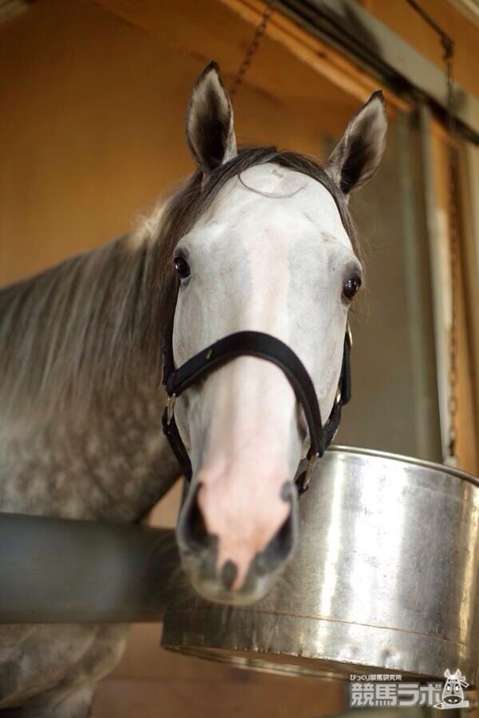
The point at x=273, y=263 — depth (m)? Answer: About 1.440 metres.
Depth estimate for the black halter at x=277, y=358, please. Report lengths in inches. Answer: About 53.8 inches.
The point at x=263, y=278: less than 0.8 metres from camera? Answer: No.
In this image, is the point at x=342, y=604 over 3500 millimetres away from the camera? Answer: No.
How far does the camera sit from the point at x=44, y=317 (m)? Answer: About 1.959 metres.
